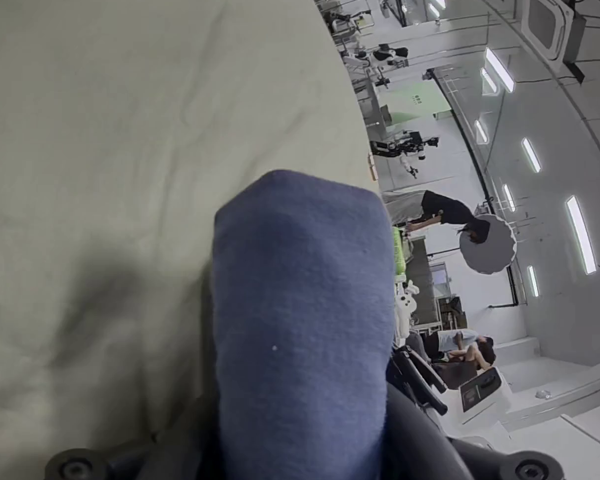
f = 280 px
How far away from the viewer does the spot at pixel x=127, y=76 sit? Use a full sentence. From where the picture was taken, the spot at pixel x=127, y=76 is about 0.3 ft away.
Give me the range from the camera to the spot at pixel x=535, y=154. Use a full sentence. The range from the camera to the spot at pixel x=535, y=154 is 17.6 ft.
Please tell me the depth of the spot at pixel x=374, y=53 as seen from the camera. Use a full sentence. The camera's distance to the spot at pixel x=374, y=53 comes out to 13.8 ft.
